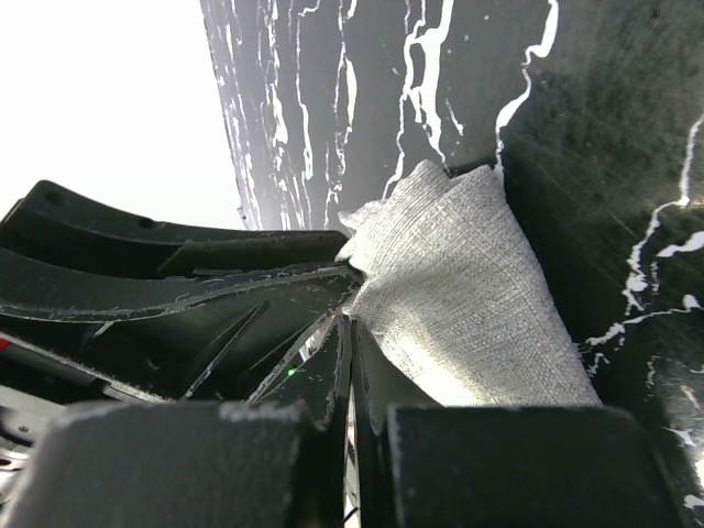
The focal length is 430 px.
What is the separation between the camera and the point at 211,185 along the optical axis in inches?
26.03

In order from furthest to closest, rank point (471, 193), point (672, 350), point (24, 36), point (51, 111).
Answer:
point (51, 111), point (24, 36), point (471, 193), point (672, 350)

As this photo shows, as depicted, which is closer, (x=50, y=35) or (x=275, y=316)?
(x=275, y=316)

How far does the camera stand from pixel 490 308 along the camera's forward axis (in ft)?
0.365

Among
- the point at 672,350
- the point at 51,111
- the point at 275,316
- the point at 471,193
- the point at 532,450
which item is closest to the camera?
the point at 532,450

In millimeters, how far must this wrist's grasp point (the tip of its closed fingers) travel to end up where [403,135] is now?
70

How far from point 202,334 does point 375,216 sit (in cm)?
7.3

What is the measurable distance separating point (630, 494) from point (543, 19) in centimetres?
9.2

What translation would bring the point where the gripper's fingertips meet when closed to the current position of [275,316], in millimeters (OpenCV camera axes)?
(-28, -2, 7)

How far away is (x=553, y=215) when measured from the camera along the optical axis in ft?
0.340

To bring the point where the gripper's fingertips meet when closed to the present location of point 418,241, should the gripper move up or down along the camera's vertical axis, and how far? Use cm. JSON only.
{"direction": "up", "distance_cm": 2.7}

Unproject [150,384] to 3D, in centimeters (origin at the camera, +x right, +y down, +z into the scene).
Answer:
(-6.8, 3.8, 14.0)

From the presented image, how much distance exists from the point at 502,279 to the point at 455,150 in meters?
0.045

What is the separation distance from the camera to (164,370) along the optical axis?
0.146 meters

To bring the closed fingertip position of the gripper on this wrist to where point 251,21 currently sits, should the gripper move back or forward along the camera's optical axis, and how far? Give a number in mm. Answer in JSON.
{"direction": "forward", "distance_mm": 137}

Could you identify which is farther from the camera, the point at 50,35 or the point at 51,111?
the point at 51,111

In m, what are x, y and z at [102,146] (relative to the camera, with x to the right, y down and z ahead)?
(-0.325, -0.156, 0.547)

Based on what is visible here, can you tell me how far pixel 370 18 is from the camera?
15.1cm

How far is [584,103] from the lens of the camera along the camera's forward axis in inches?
3.42

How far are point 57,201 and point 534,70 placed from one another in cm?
16.2

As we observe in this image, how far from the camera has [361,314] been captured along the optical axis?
14.0 cm

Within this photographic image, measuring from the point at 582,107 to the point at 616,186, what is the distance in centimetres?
1.8

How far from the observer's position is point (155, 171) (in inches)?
23.73

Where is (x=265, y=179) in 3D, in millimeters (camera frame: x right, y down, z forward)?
(-86, -85, 410)

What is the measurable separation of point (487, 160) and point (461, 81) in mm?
23

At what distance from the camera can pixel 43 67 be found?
46.0cm

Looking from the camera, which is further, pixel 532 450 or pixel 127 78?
pixel 127 78
